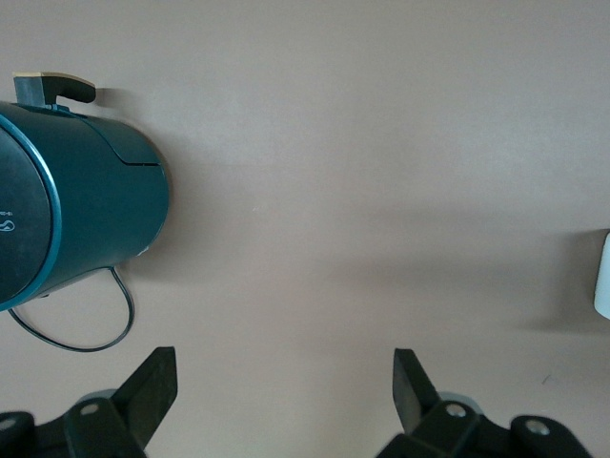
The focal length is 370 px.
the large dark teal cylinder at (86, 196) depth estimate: 38.9 centimeters
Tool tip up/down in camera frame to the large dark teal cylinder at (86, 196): up
